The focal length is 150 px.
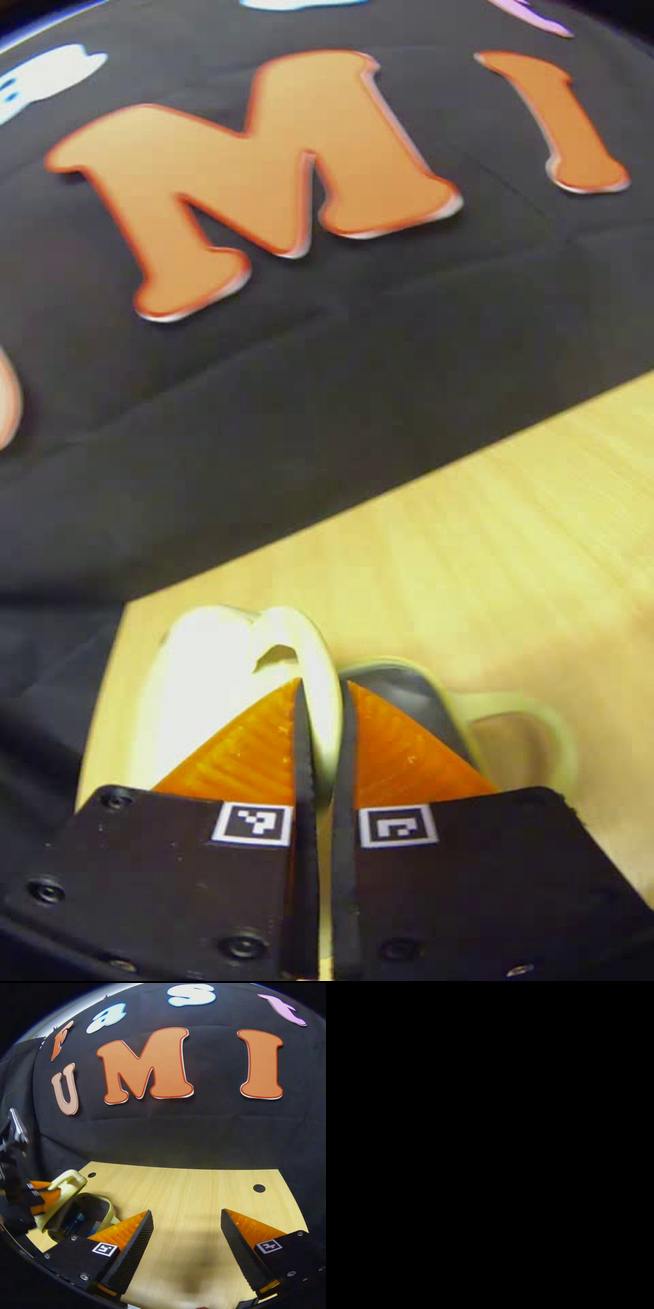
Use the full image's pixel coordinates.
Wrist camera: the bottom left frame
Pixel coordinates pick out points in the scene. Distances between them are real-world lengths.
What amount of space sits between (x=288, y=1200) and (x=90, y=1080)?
990 mm

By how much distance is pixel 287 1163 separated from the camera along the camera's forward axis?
495mm

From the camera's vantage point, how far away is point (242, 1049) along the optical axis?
323 mm

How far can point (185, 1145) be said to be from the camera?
60.0 cm

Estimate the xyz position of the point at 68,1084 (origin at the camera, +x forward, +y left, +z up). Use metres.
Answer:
(0.560, 0.492, 0.353)

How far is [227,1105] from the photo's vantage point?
45.6 centimetres

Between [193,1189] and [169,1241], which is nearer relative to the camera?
[169,1241]

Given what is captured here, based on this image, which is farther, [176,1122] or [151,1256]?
[176,1122]

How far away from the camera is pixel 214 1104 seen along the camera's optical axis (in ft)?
1.535

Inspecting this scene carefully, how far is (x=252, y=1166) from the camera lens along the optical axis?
56.7 cm

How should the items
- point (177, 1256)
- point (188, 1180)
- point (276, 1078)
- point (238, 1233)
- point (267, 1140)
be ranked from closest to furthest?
point (238, 1233) → point (177, 1256) → point (276, 1078) → point (267, 1140) → point (188, 1180)

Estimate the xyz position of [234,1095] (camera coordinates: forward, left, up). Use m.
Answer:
(0.428, -0.237, 0.200)

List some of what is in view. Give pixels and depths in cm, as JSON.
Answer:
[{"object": "small cream suitcase", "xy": [104, 1208], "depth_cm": 46.5}, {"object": "wooden table", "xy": [190, 1186], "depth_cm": 56.3}]

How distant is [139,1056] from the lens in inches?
16.75

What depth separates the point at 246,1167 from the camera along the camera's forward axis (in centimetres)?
58.1

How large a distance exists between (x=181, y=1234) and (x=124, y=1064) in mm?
684

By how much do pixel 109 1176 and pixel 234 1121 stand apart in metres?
0.661

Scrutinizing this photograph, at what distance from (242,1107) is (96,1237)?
54.2 cm
